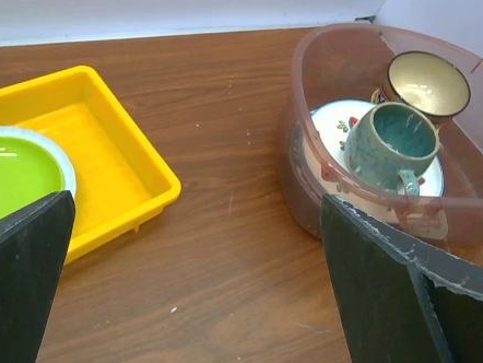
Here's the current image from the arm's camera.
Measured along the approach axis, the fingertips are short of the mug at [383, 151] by 24.3 cm.
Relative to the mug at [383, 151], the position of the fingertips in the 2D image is lower.
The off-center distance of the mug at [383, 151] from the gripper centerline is 20.8 cm right.
